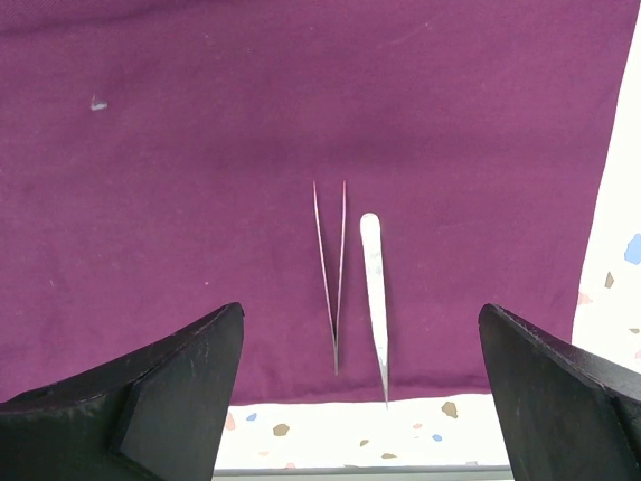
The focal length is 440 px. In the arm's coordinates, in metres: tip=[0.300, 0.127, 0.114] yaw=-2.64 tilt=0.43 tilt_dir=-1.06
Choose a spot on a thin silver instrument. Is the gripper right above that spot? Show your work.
Thin silver instrument: pixel (369, 220)
Where the gripper would land: (363, 213)
Offset right in the picture ≈ 0.003 m
Offset up in the picture ≈ -0.004 m
Picture right, in the arm's axes = (cos(yaw), sin(yaw)) = (cos(-2.64), sin(-2.64)) = (-0.877, -0.481)
Picture up, in the arm's axes = (-sin(yaw), cos(yaw)) = (0.481, -0.877)
Move = offset right × picture right + offset up × picture up = 0.003 × (-0.877, -0.481) + (-0.004) × (0.481, -0.877) = (-0.005, 0.002) m
Goal = tip + move = (0.300, 0.127) + (-0.005, 0.002) = (0.295, 0.129) m
Distance to move = √((-0.005)² + 0.002²) = 0.005 m
Lined up (within 0.02 m)? 0.005 < 0.02, so yes
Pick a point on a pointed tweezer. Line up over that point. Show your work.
Pointed tweezer: pixel (335, 319)
Where the gripper would land: (363, 213)
Offset right in the picture ≈ -0.018 m
Offset up in the picture ≈ -0.070 m
Picture right, in the arm's axes = (cos(yaw), sin(yaw)) = (cos(-2.64), sin(-2.64)) = (-0.877, -0.481)
Picture up, in the arm's axes = (-sin(yaw), cos(yaw)) = (0.481, -0.877)
Move = offset right × picture right + offset up × picture up = -0.018 × (-0.877, -0.481) + (-0.070) × (0.481, -0.877) = (-0.018, 0.070) m
Goal = tip + move = (0.300, 0.127) + (-0.018, 0.070) = (0.282, 0.197) m
Distance to move = √((-0.018)² + 0.070²) = 0.072 m
Lined up already (within 0.02 m)? 0.072 ≥ 0.02, so no
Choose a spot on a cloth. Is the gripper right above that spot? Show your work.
Cloth: pixel (172, 118)
Where the gripper would land: (363, 213)
Offset right in the picture ≈ -0.094 m
Offset up in the picture ≈ 0.051 m
Picture right, in the arm's axes = (cos(yaw), sin(yaw)) = (cos(-2.64), sin(-2.64)) = (-0.877, -0.481)
Picture up, in the arm's axes = (-sin(yaw), cos(yaw)) = (0.481, -0.877)
Move = offset right × picture right + offset up × picture up = -0.094 × (-0.877, -0.481) + 0.051 × (0.481, -0.877) = (0.107, 0.000) m
Goal = tip + move = (0.300, 0.127) + (0.107, 0.000) = (0.407, 0.127) m
Distance to move = √(0.107² + 0.000²) = 0.107 m
Lined up (within 0.02 m)? 0.107 ≥ 0.02, so no
